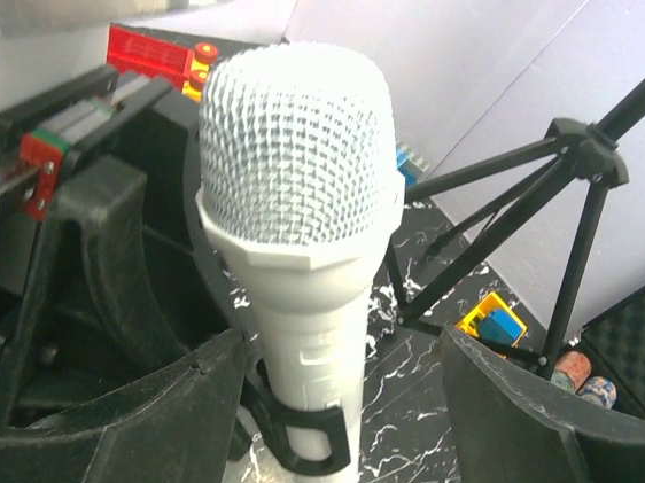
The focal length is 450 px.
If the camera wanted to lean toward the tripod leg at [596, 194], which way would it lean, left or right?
right
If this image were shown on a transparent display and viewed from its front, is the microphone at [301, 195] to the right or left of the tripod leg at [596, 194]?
left
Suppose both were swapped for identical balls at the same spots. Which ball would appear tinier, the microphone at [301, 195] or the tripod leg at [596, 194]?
the tripod leg
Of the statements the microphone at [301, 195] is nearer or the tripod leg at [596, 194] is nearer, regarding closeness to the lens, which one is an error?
the tripod leg is nearer
